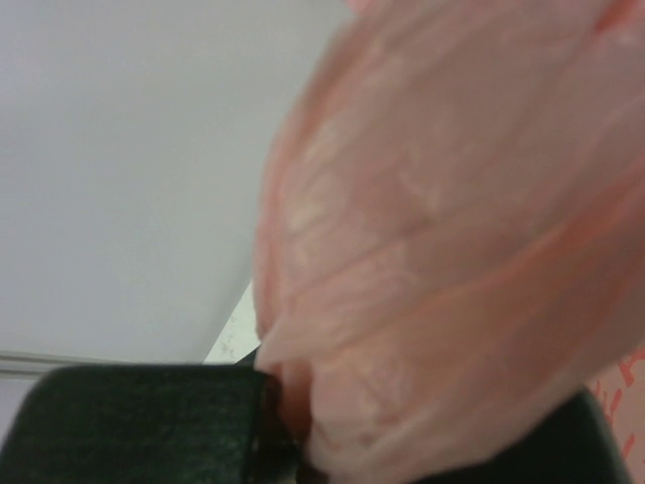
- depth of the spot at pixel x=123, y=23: 0.467 metres
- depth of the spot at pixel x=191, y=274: 0.686 metres
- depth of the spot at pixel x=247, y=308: 0.705 metres
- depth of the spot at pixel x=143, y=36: 0.482 metres
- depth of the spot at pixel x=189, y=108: 0.545 metres
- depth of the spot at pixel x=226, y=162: 0.605 metres
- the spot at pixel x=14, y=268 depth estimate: 0.562 metres
